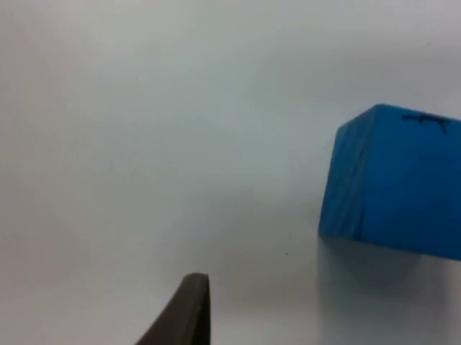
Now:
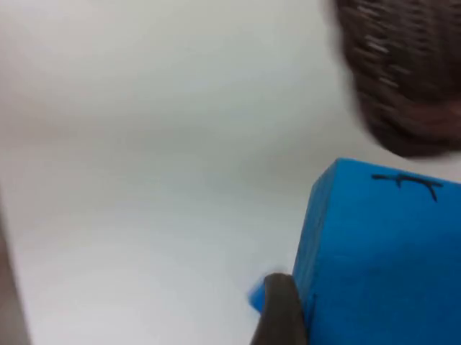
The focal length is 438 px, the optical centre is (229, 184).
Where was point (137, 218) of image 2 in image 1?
out of view
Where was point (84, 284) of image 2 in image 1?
out of view
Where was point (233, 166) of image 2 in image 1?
out of view
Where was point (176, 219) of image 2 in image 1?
out of view
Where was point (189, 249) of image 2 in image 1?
out of view
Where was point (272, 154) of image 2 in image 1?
out of view
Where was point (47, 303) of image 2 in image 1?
out of view
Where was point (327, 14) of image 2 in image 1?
out of view
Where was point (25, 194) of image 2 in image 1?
out of view
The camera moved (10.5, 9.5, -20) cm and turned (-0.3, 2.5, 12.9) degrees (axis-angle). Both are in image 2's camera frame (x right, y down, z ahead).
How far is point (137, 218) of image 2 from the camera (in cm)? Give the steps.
Same point in image 1: out of view, so can't triangulate
Depth ≈ 39.6 cm
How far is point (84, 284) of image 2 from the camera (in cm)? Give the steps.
Same point in image 1: out of view, so can't triangulate
Depth ≈ 38.7 cm
